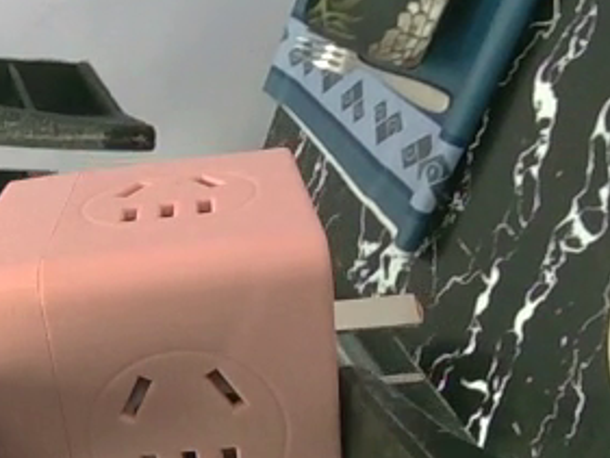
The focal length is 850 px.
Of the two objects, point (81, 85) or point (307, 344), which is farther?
point (81, 85)

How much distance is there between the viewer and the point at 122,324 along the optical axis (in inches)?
4.84

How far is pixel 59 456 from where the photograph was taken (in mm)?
128

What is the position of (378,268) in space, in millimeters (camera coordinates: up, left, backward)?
(-27, -48, -594)

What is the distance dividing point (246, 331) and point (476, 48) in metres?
0.437

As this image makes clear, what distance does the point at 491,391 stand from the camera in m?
0.478

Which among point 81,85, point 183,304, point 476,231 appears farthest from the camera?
point 476,231

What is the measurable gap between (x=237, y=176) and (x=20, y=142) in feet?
0.249

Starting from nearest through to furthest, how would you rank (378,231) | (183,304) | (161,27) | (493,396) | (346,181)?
(183,304)
(493,396)
(378,231)
(346,181)
(161,27)

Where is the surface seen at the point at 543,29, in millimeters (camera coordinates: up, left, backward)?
(107, -126, -487)

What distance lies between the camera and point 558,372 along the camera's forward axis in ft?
1.438

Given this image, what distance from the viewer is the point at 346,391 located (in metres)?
0.141

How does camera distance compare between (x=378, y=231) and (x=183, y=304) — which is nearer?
(x=183, y=304)

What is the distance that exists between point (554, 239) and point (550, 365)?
0.209 ft

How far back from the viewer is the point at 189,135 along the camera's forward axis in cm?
83.0

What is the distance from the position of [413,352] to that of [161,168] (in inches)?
15.98

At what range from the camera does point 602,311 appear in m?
0.422

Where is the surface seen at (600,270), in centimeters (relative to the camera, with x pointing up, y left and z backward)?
(-2.0, -13.7, -42.7)

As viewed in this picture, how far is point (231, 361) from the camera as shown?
0.416 ft

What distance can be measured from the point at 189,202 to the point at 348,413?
4.3 centimetres

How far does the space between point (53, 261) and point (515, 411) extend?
0.377m

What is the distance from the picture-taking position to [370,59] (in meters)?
0.620
